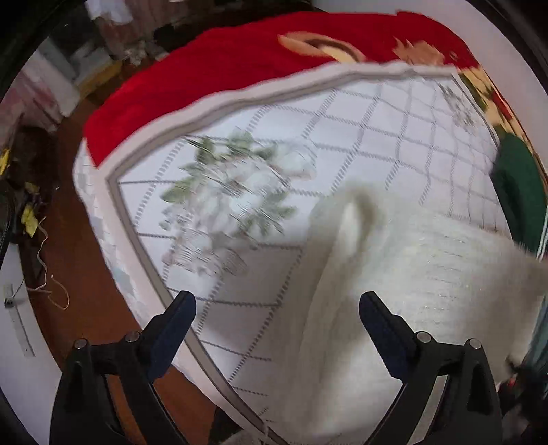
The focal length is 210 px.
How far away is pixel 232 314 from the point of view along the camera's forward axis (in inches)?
5.74

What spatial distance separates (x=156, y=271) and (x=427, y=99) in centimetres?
43.2

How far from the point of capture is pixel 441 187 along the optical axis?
188 millimetres

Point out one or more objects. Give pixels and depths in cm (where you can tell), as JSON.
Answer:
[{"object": "red blanket", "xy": [222, 65], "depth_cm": 18.9}, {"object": "white quilt", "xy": [343, 137], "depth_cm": 19.0}, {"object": "fluffy white knit garment", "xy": [421, 284], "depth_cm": 14.7}, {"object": "green garment", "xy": [521, 192]}]

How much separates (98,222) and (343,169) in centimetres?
24.1

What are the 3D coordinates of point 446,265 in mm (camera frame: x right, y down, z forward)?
(162, 31, 149)

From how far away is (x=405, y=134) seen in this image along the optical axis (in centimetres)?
20.5

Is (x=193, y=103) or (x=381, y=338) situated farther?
(x=193, y=103)

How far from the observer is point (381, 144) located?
7.72 inches

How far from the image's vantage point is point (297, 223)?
0.16 m

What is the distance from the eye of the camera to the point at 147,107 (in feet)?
0.57

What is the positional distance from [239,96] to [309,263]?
0.18m

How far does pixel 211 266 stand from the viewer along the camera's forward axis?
0.15 meters

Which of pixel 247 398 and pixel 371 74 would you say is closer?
pixel 247 398

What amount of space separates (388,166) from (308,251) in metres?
0.13

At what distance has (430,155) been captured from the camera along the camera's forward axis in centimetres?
20.4

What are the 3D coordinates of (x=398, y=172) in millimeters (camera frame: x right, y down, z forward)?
(131, -64, 190)
